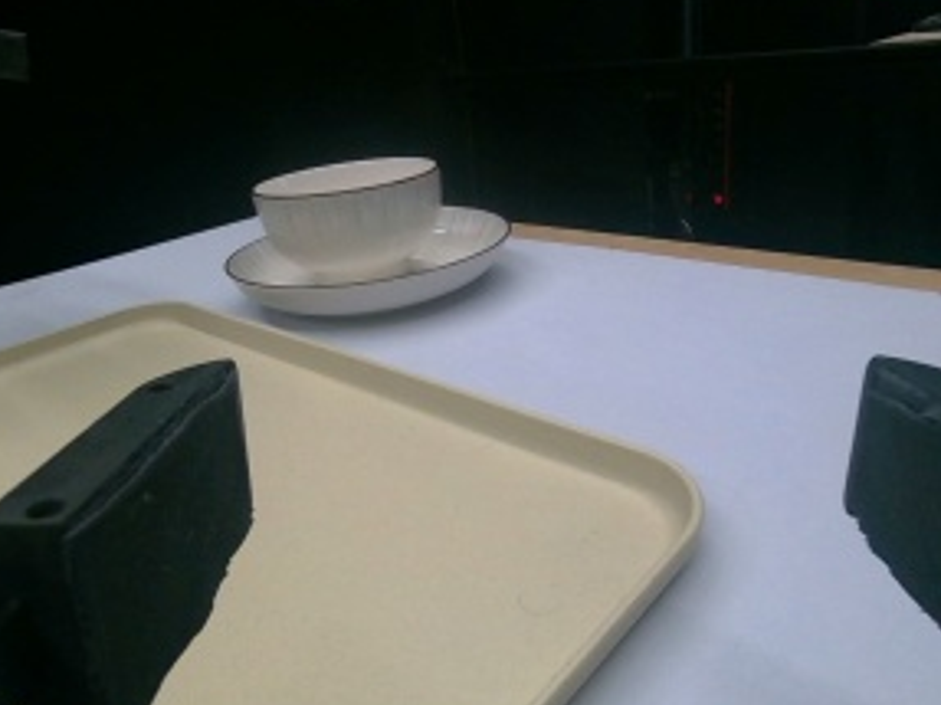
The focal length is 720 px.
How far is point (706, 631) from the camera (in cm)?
18.0
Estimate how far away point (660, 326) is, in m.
0.362
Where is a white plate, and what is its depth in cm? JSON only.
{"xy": [355, 296], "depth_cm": 38.3}
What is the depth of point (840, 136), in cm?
163.8
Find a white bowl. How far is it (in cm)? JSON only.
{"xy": [349, 211], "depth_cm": 39.8}
